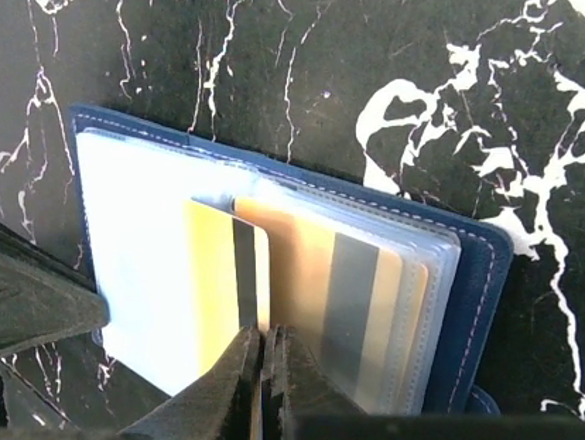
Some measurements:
Judging by eye, the gold card seen at (212, 268) is 16.9 cm from the camera.
Point (444, 361) is at a depth of 13.8 cm.
In terms of distance to the camera, between point (560, 296) and point (226, 187) the larger belongs to point (226, 187).
Compared with point (310, 43), point (129, 67) is farther from the lens by 4.2 cm.
Point (407, 389) has a depth from the camera of 13.8 cm.
Point (272, 74) is at a depth of 15.4 cm.
